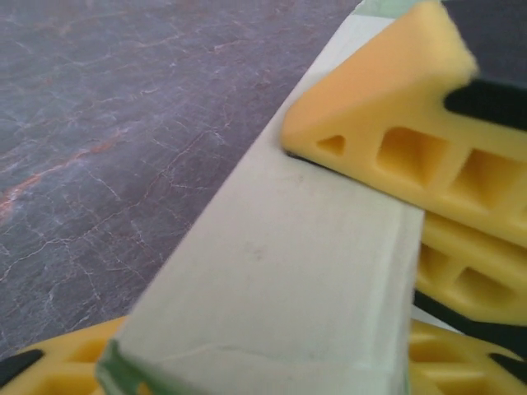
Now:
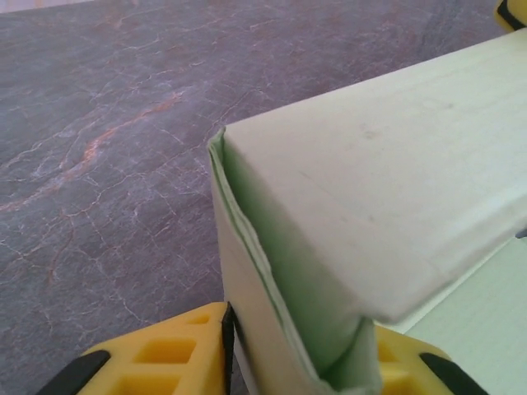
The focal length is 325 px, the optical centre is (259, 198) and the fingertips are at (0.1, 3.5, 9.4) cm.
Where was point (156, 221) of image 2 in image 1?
[75, 309]
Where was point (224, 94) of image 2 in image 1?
[175, 134]
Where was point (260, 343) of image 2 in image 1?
out of view
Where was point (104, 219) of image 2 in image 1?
[10, 304]
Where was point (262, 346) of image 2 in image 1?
out of view
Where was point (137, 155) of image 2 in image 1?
[62, 214]
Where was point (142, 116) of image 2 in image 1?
[77, 158]
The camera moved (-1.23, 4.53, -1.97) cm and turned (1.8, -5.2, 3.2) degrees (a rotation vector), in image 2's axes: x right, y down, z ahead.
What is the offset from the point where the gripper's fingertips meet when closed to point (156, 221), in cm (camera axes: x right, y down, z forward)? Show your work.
In image 1: (75, 309)
Lens distortion: small
Corrected for the turn = (75, 309) rotated by (-1.8, 5.2, -3.2) degrees = (117, 324)
Shift in y = 324 - 221 = 103 px
Pixels from centre = 324 - 198 = 126 px
Depth = (focal length · move down - pixels from centre · move ahead) / shift = (325 · 4.53 - 126 · (-1.97)) / 103 = (1472.25 - (-248.22)) / 103 = 1720.47 / 103 = 16.7 cm
Right of the camera = (x - centre x) · depth / focal length = (156 - 259) · 16.7 / 325 = -5.3 cm
Down from the camera = (y - centre y) · depth / focal length = (221 - 198) · 16.7 / 325 = 1.2 cm
From the fingertips = (right, down, depth) - fingertips = (-5.3, 1.2, 16.7) - (0.1, 3.5, 9.4) = (-5.4, -2.3, 7.3) cm
Would the fingertips close on that exact spot? no
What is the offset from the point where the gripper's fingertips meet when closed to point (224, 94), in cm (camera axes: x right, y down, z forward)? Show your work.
In image 1: (175, 134)
Lens distortion: small
Corrected for the turn = (175, 134) rotated by (-1.8, 5.2, -3.2) degrees = (203, 150)
Shift in y = 150 - 94 = 56 px
Pixels from centre = 150 - 198 = -48 px
Depth = (focal length · move down - pixels from centre · move ahead) / shift = (325 · 4.53 - (-48) · (-1.97)) / 56 = (1472.25 - 94.56) / 56 = 1377.69 / 56 = 24.6 cm
Right of the camera = (x - centre x) · depth / focal length = (224 - 259) · 24.6 / 325 = -2.6 cm
Down from the camera = (y - centre y) · depth / focal length = (94 - 198) · 24.6 / 325 = -7.9 cm
From the fingertips = (right, down, depth) - fingertips = (-2.6, -7.9, 24.6) - (0.1, 3.5, 9.4) = (-2.7, -11.4, 15.2) cm
Would the fingertips close on that exact spot? no
